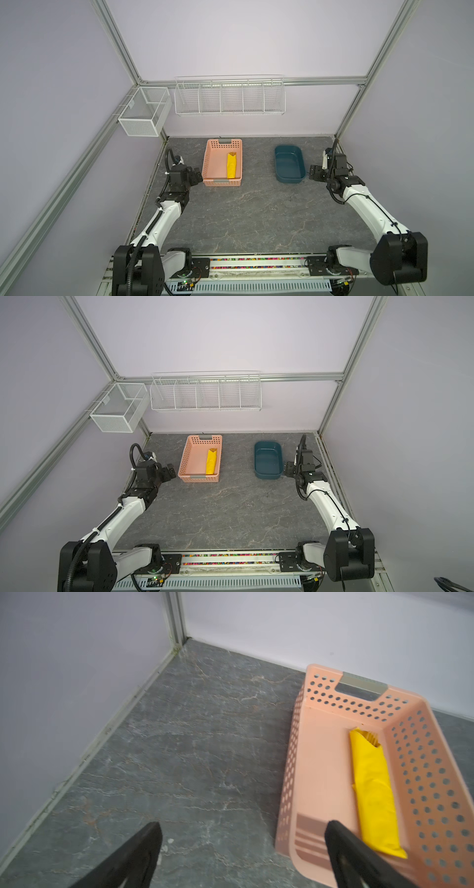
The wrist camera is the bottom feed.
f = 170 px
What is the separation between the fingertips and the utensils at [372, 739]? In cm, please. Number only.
32.7
